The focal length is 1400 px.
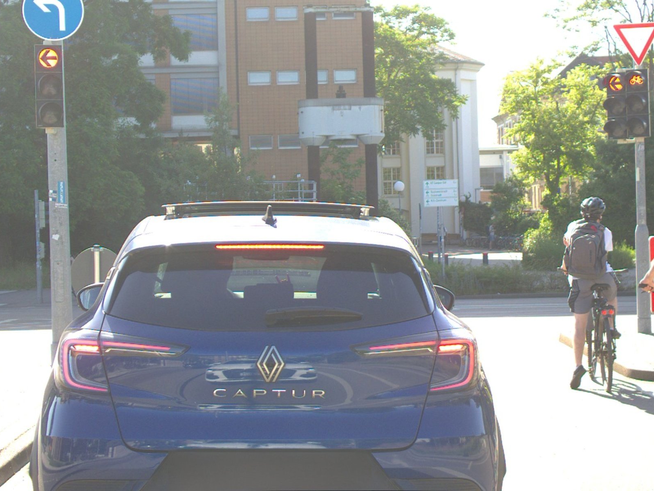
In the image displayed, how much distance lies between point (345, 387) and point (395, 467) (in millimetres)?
325

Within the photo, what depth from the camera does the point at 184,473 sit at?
4890 millimetres

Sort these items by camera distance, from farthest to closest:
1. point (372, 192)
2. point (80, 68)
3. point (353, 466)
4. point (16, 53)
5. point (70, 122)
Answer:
point (372, 192) → point (80, 68) → point (70, 122) → point (16, 53) → point (353, 466)

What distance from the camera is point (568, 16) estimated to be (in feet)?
223

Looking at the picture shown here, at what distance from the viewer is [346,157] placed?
225 ft

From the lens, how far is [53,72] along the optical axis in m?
53.8

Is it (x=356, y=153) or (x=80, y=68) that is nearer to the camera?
(x=80, y=68)

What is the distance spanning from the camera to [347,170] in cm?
6651

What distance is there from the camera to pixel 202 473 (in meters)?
4.80

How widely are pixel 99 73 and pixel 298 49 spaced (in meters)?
26.9

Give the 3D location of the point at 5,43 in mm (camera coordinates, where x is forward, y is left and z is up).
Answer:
(49955, 11493, 7153)

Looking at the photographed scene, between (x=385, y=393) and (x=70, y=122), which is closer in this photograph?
(x=385, y=393)

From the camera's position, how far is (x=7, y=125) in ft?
172

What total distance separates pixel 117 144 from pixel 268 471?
4869 cm

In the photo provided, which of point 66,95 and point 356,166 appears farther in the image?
point 356,166

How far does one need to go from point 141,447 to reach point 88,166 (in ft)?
159

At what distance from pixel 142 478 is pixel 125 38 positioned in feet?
170

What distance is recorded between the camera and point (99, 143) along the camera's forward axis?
5242 centimetres

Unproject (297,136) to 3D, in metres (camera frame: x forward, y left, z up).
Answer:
(79.63, 1.68, 6.15)

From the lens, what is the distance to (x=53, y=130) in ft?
173

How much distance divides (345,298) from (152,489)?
0.94m

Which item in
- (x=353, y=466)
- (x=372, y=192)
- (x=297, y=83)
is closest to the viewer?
(x=353, y=466)

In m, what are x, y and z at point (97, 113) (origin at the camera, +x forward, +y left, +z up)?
(53.38, 8.74, 5.01)
